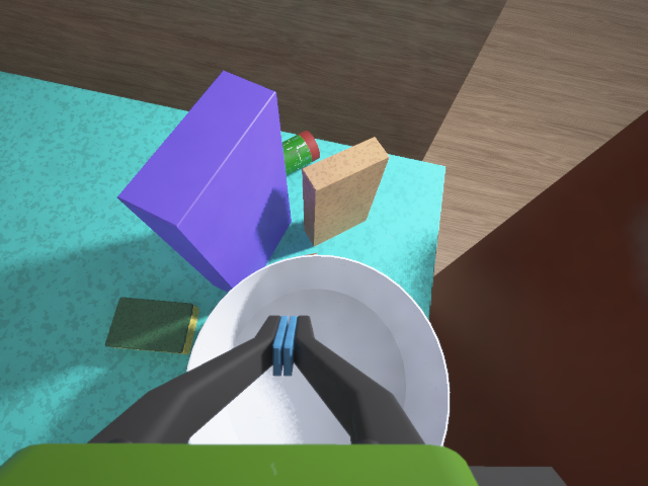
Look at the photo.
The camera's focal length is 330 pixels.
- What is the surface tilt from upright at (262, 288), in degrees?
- ~2°.
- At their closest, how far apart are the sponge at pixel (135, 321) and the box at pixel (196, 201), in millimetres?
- ~34 mm.
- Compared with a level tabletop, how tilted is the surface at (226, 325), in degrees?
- ~87°.
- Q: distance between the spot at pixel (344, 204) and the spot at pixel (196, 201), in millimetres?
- ~201 mm.
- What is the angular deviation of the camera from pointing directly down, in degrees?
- ~22°.
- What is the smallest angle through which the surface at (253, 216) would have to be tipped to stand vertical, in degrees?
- ~0°.
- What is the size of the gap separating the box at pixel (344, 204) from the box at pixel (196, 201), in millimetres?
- ~23 mm.
